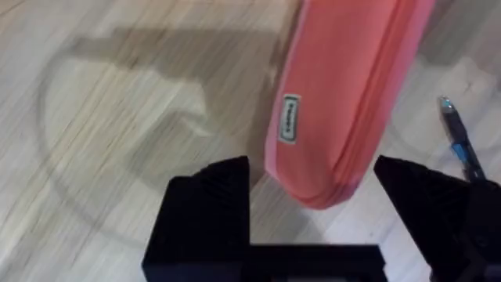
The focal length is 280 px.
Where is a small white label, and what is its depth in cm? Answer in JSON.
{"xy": [287, 135], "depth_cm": 21.4}
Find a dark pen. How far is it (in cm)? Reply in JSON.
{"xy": [462, 146], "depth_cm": 30.0}
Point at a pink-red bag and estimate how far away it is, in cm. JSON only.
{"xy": [357, 36], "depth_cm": 16.4}
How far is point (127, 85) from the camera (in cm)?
23.1
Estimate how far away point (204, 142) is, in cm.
25.1
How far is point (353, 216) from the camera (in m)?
0.295
